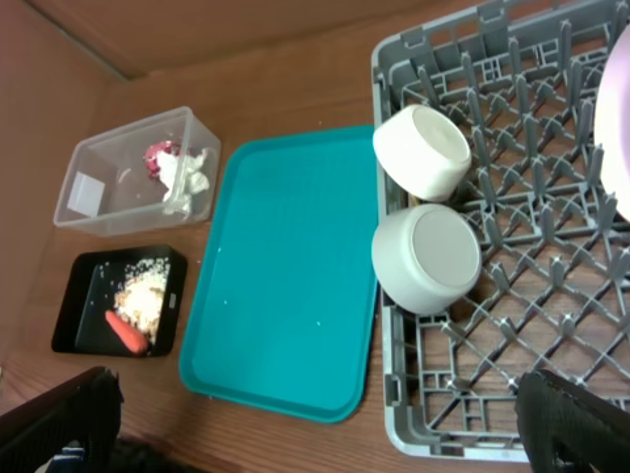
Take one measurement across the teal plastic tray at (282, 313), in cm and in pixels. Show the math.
Actual span ~ 41.3 cm
Edge pixels: (266, 408), (306, 134)
Span in the image = sqrt((306 - 266)**2 + (408 - 134)**2) = 277 px
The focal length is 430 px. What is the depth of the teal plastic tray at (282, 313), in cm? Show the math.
Depth = focal length * actual span / span in the image = 430 * 41.3 / 277 = 64.1 cm
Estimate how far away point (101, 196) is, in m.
0.887
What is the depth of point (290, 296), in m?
0.609
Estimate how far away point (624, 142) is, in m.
0.415
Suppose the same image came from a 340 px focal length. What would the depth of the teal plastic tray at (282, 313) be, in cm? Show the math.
Depth = focal length * actual span / span in the image = 340 * 41.3 / 277 = 50.7 cm
